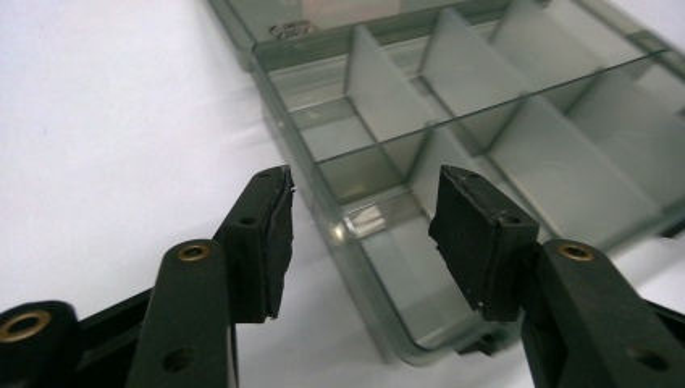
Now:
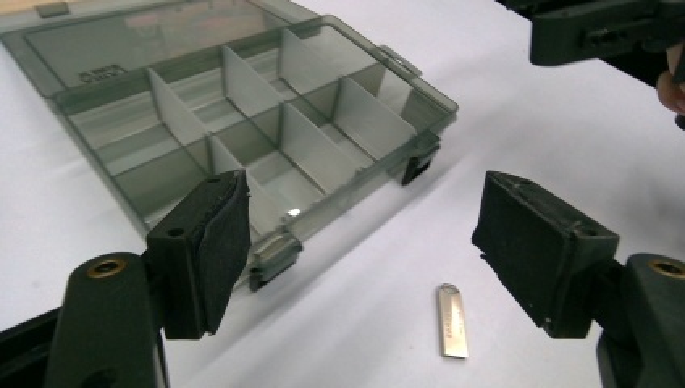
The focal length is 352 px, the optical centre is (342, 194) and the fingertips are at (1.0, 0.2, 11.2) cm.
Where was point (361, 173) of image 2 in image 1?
[642, 223]
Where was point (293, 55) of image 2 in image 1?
[519, 31]
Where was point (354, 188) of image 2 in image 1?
[621, 240]
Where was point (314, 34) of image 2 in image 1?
[547, 4]
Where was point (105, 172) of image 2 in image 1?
[306, 150]
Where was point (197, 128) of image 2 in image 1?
[412, 112]
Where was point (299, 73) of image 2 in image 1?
[521, 56]
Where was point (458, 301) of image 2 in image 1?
out of view
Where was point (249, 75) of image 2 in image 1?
[475, 50]
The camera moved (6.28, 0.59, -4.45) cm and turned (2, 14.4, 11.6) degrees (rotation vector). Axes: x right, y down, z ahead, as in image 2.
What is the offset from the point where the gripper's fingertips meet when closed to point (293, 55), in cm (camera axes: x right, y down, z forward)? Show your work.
In image 1: (519, 31)
Lens distortion: small
Without the rotation = (519, 31) rotated by (-2, -14.4, -11.6) degrees = (387, 36)
Disparity in x = 387 - 293 = 94 px
Pixels from centre = 387 - 342 = 45 px
Depth = (focal length * move right - pixels from centre * move ahead) / disparity = (352 * 6.28 - 45 * (-4.45)) / 94 = (2210.56 - (-200.25)) / 94 = 2410.81 / 94 = 25.6 cm
Right of the camera = (x - centre x) * depth / focal length = (293 - 342) * 25.6 / 352 = -3.6 cm
Down from the camera = (y - centre y) * depth / focal length = (55 - 194) * 25.6 / 352 = -10.1 cm
From the fingertips = (right, down, depth) - fingertips = (-3.6, -10.1, 25.6) - (1.0, 0.2, 11.2) = (-4.6, -10.3, 14.4) cm
Would the fingertips close on that exact spot? no
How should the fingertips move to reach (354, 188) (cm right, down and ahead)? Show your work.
In image 1: (621, 240)
Lens distortion: small
Without the rotation = (621, 240) rotated by (-2, -14.4, -11.6) degrees = (504, 204)
Disparity in x = 504 - 354 = 150 px
Pixels from centre = 504 - 342 = 162 px
Depth = (focal length * move right - pixels from centre * move ahead) / disparity = (352 * 6.28 - 162 * (-4.45)) / 150 = (2210.56 - (-720.9)) / 150 = 2931.46 / 150 = 19.5 cm
Right of the camera = (x - centre x) * depth / focal length = (354 - 342) * 19.5 / 352 = 0.7 cm
Down from the camera = (y - centre y) * depth / focal length = (188 - 194) * 19.5 / 352 = -0.3 cm
From the fingertips = (right, down, depth) - fingertips = (0.7, -0.3, 19.5) - (1.0, 0.2, 11.2) = (-0.3, -0.5, 8.3) cm
Would the fingertips close on that exact spot? no
